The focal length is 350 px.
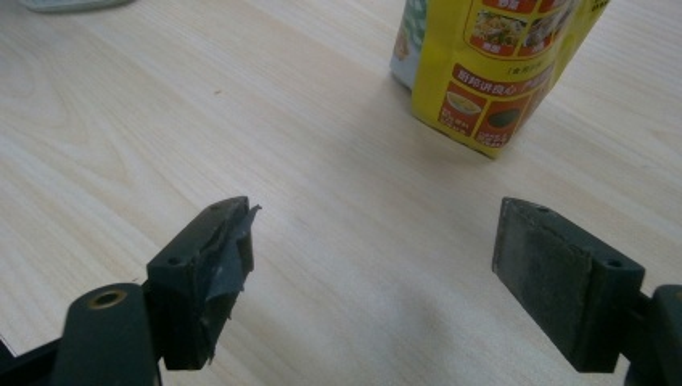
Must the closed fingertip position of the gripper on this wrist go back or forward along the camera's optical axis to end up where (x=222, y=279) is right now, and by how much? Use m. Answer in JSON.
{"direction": "back", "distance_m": 0.039}

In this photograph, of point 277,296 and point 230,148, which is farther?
point 230,148

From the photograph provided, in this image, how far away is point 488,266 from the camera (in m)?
0.14

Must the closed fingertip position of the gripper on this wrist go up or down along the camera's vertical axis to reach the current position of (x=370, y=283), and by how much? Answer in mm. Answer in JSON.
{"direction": "down", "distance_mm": 28}

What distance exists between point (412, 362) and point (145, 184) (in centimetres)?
12.9

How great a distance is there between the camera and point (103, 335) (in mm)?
52

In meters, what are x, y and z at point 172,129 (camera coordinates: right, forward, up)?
(-0.080, 0.166, 0.030)

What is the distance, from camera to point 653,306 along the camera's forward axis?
0.200 ft

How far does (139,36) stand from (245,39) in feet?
0.20

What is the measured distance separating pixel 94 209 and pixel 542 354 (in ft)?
0.60

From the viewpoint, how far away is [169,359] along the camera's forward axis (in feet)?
0.21

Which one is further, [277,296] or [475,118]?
[475,118]

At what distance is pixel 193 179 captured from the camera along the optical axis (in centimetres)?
15.3

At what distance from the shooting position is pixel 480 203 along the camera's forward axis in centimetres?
15.5

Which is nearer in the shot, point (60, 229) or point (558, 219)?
point (558, 219)

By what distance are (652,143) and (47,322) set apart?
0.28 m

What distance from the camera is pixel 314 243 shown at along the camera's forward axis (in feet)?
0.46

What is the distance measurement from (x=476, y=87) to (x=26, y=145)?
0.20 metres

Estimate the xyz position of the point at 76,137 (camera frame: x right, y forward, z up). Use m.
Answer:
(-0.122, 0.160, 0.026)

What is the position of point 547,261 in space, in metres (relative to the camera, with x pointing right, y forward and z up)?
(0.046, 0.077, -0.015)

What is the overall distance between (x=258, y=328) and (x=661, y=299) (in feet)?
0.36

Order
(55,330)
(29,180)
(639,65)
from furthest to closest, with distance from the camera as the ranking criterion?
1. (639,65)
2. (29,180)
3. (55,330)

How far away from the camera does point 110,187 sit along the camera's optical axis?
148mm

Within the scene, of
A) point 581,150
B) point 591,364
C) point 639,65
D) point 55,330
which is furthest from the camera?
point 639,65

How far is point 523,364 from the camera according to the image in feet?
0.40

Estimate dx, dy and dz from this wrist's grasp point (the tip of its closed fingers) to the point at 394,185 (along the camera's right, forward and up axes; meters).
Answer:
(0.016, 0.045, 0.010)

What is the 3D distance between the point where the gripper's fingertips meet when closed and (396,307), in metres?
0.04
